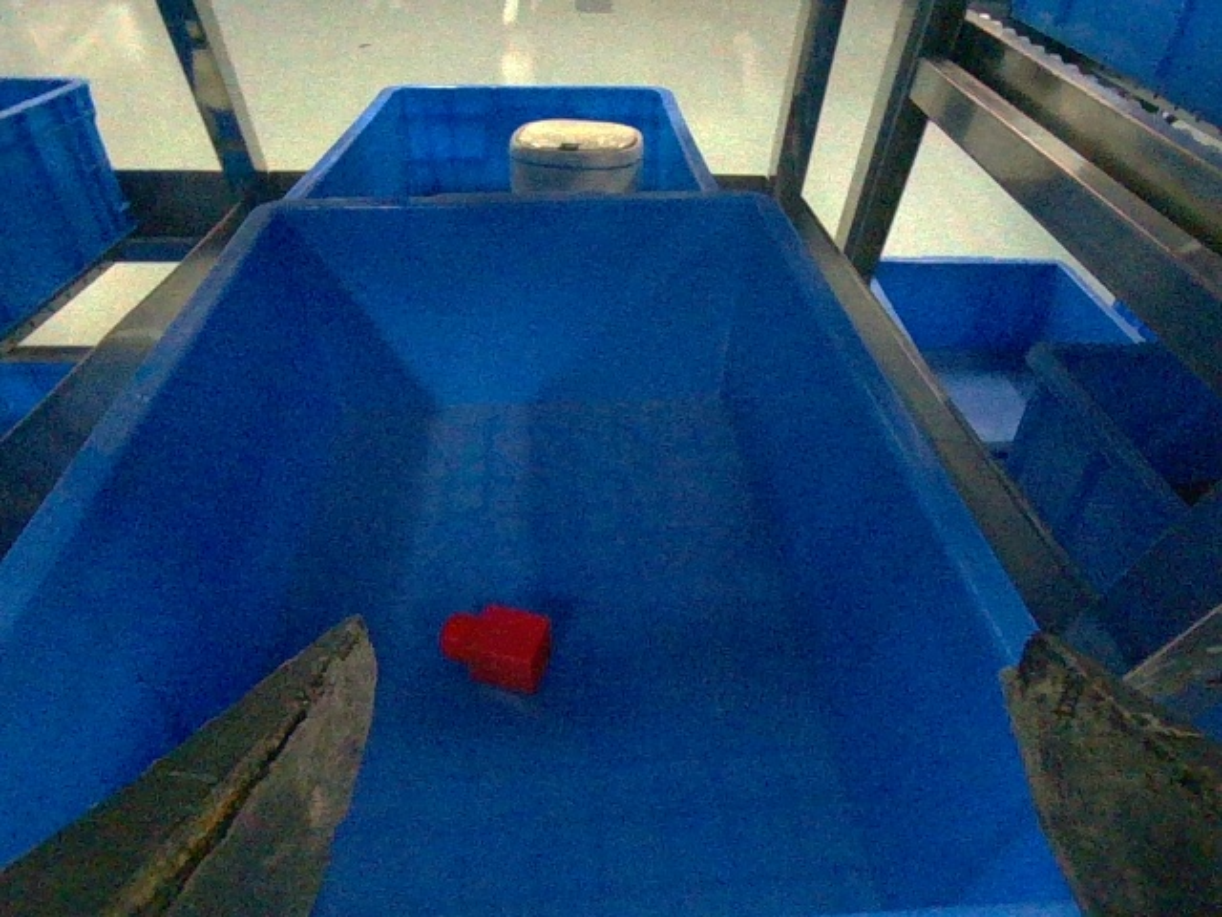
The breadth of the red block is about four centimetres.
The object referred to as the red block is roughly six centimetres long.
